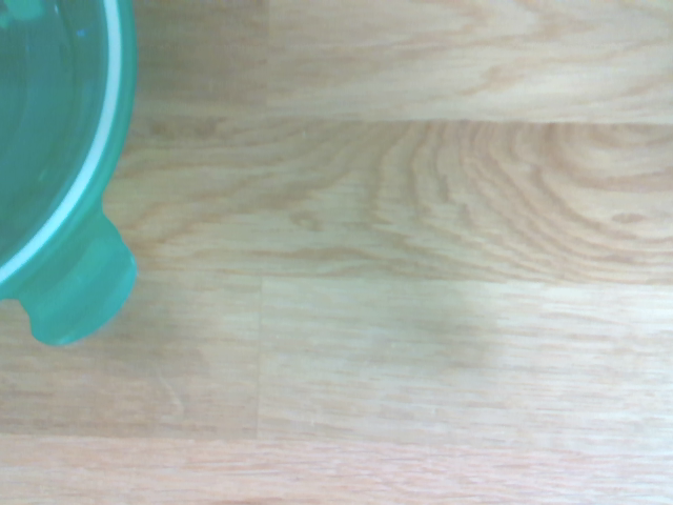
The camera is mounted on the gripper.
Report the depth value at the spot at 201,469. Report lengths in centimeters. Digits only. 21.0
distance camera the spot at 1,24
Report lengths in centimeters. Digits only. 20.5
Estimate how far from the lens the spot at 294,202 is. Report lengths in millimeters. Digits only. 209
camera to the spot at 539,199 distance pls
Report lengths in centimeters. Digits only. 20.9
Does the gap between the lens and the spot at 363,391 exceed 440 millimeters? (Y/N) N.
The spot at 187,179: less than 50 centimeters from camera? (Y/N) Y.
